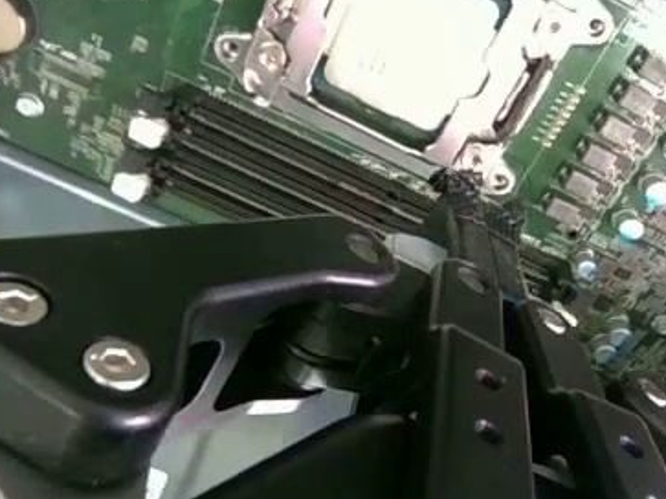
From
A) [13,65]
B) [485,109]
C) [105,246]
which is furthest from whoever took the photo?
[13,65]

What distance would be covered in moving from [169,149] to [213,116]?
19 millimetres

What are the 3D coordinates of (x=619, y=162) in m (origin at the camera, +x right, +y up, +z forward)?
(0.092, 0.028, 0.226)

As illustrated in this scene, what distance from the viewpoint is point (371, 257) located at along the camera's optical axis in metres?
0.112

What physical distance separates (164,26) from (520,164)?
0.117m

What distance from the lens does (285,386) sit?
11.0 cm

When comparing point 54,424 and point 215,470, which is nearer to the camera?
point 54,424

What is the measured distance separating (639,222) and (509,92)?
62 mm

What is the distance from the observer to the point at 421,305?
114 millimetres

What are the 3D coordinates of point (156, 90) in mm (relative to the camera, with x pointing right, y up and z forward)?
(-51, 46, 222)

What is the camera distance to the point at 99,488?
0.074 meters

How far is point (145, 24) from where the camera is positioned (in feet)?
0.746

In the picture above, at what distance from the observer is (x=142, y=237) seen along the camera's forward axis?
0.308 feet

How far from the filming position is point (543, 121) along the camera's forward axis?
8.81 inches

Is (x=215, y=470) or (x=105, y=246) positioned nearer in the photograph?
(x=105, y=246)

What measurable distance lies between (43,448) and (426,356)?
4.7 cm

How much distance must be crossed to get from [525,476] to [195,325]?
4.1 cm

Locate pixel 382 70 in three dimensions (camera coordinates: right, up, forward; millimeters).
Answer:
(15, 52, 215)

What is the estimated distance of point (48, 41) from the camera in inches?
9.21

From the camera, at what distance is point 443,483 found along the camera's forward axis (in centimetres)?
7.0

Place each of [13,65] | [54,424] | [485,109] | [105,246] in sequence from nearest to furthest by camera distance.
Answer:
1. [54,424]
2. [105,246]
3. [485,109]
4. [13,65]

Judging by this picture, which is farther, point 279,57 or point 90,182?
point 90,182

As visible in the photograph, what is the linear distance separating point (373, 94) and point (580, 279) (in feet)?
0.313
